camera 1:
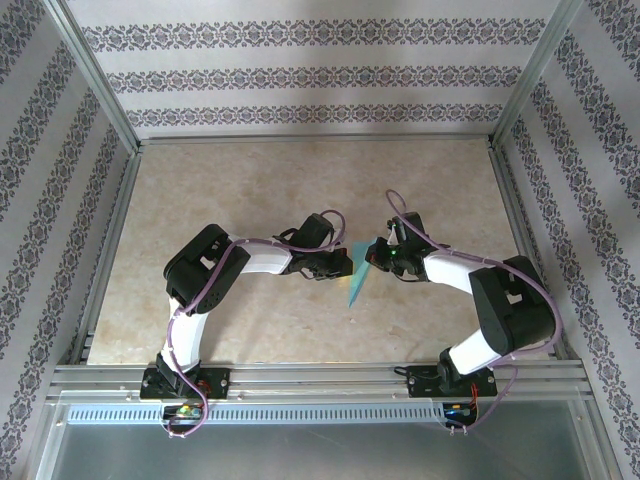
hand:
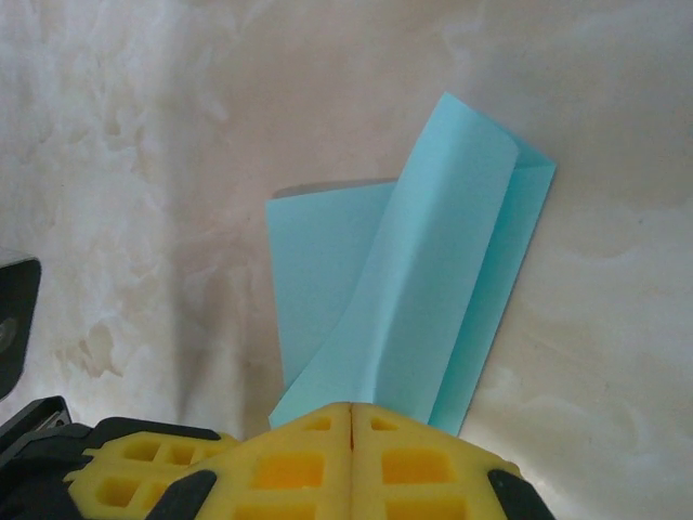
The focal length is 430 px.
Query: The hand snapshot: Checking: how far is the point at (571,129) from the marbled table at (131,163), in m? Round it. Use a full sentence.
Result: Measured point to point, the point at (571,129) and the marbled table at (131,163) are 0.16 m apart.
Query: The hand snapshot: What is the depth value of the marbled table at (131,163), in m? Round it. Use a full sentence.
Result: The depth of the marbled table at (131,163) is 0.17 m.
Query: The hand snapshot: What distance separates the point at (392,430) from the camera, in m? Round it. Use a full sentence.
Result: Measured from the camera, the point at (392,430) is 0.08 m away.
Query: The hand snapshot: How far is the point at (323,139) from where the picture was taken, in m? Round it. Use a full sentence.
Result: The camera sees the point at (323,139) at a depth of 0.11 m.
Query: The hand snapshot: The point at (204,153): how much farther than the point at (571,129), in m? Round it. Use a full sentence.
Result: The depth of the point at (204,153) minus the depth of the point at (571,129) comes out to 0.07 m.
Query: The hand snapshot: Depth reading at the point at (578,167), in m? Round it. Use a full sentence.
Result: The distance between the camera and the point at (578,167) comes out to 0.08 m.
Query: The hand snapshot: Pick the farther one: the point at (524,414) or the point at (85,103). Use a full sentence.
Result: Depth comparison of the point at (524,414) and the point at (85,103): the farther is the point at (85,103).
